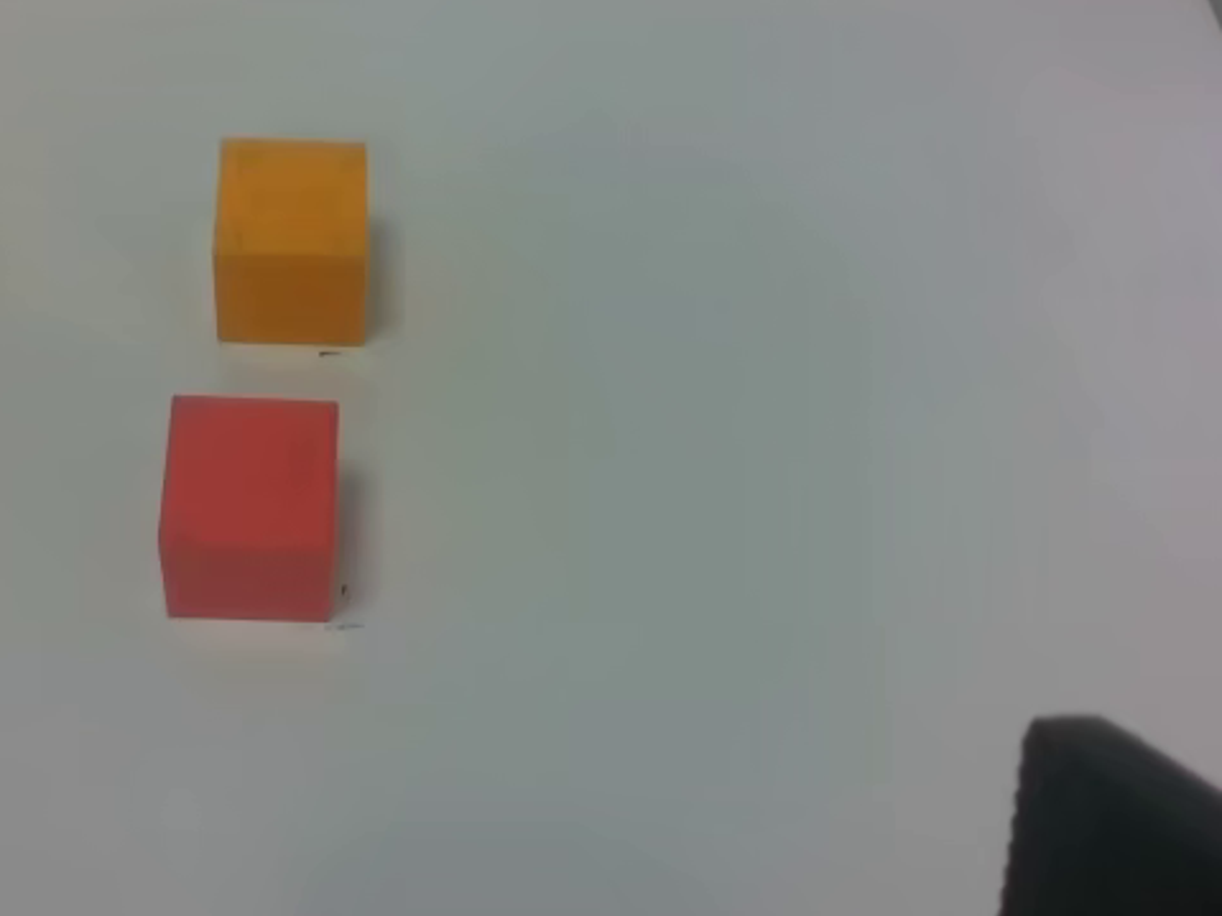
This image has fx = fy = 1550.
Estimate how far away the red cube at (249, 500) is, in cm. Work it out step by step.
True span ≈ 5.4 cm
Endpoints: (245, 616), (253, 399)
Span in pixels = √((253 - 245)² + (616 - 399)²) = 217 px
Depth = focal length × true span / span in pixels = 1550 × 5.4 / 217 = 38.6 cm
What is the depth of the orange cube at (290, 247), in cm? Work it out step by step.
True span ≈ 5.6 cm
Endpoints: (290, 141), (290, 343)
Span in pixels = 343 - 141 = 202 px
Depth = focal length × true span / span in pixels = 1550 × 5.6 / 202 = 43.0 cm
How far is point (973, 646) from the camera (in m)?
0.403
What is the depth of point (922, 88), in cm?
53.8
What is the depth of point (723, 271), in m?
0.478
